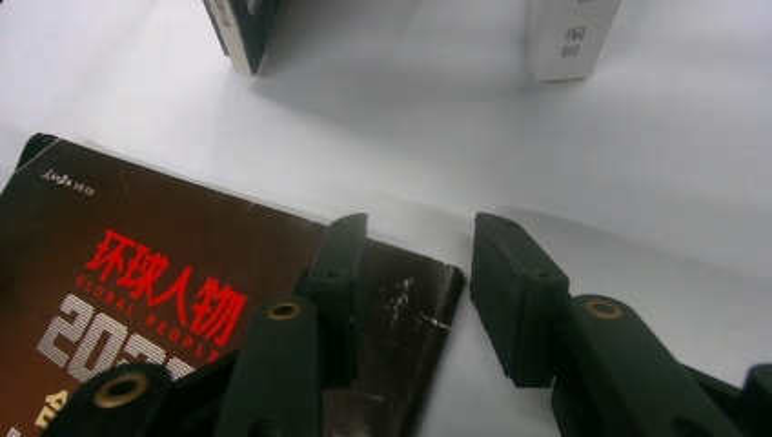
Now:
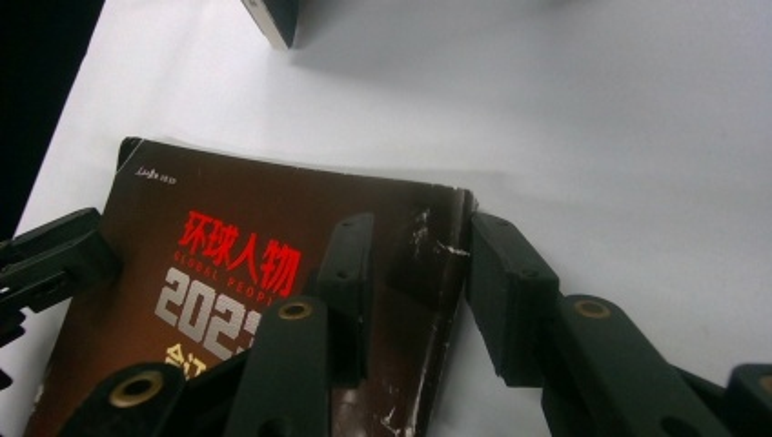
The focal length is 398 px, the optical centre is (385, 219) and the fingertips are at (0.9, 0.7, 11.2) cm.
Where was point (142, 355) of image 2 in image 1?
[8, 402]
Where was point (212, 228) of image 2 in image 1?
[133, 254]
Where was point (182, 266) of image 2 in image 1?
[86, 295]
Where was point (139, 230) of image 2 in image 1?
[32, 243]
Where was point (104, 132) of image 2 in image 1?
[4, 119]
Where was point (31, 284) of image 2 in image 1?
out of view
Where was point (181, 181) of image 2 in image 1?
[100, 193]
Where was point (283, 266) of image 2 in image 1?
[221, 310]
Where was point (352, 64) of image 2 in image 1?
[321, 103]
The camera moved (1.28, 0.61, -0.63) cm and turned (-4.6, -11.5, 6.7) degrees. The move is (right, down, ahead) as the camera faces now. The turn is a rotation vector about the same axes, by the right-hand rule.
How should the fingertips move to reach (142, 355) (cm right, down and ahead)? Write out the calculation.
In image 1: (8, 402)
Lens distortion: small
Without the rotation = (8, 402) rotated by (4.6, 11.5, -6.7) degrees = (163, 374)
Disparity in x = 163 - 142 = 21 px
Pixels from centre = 163 - 385 = -222 px
Depth = (focal length * move right - pixels from centre * move ahead) / disparity = (398 * 1.28 - (-222) * (-0.63)) / 21 = (509.44 - 139.86) / 21 = 369.58 / 21 = 17.6 cm
Right of the camera ≈ -10.9 cm
Down from the camera ≈ 6.1 cm
From the fingertips = (right, down, depth) - fingertips = (-10.9, 6.1, 17.6) - (0.9, 0.7, 11.2) = (-11.8, 5.4, 6.4) cm
Is that point where the fingertips would close? no
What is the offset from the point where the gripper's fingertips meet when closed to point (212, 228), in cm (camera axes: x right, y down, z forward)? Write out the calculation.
In image 1: (133, 254)
Lens distortion: small
Without the rotation = (133, 254) rotated by (4.6, 11.5, -6.7) degrees = (238, 242)
Disparity in x = 238 - 212 = 26 px
Pixels from centre = 238 - 385 = -147 px
Depth = (focal length * move right - pixels from centre * move ahead) / disparity = (398 * 1.28 - (-147) * (-0.63)) / 26 = (509.44 - 92.61) / 26 = 416.83 / 26 = 16.0 cm
Right of the camera = (x - centre x) * depth / focal length = (212 - 385) * 16.0 / 398 = -7.0 cm
Down from the camera = (y - centre y) * depth / focal length = (228 - 219) * 16.0 / 398 = 0.4 cm
From the fingertips = (right, down, depth) - fingertips = (-7.0, 0.4, 16.0) - (0.9, 0.7, 11.2) = (-7.9, -0.3, 4.8) cm
Is that point where the fingertips would close? no
